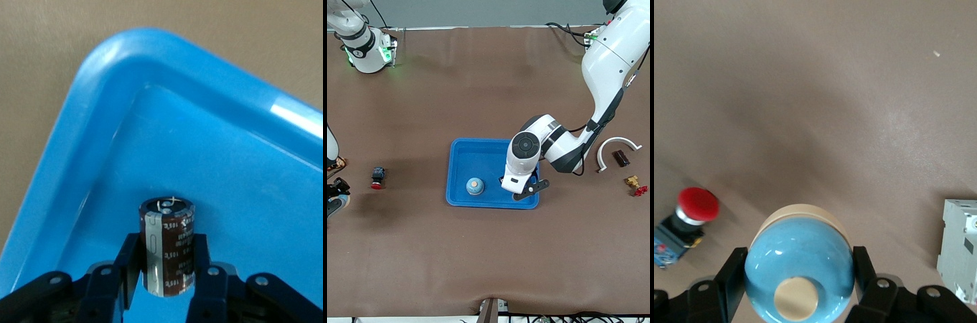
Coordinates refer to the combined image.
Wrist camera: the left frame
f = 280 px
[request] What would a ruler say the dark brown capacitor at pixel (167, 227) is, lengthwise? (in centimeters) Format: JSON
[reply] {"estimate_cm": 5.3}
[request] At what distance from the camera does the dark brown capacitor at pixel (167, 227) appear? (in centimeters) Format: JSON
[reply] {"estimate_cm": 13.9}
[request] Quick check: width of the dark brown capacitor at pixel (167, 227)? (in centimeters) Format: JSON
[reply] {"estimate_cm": 2.6}
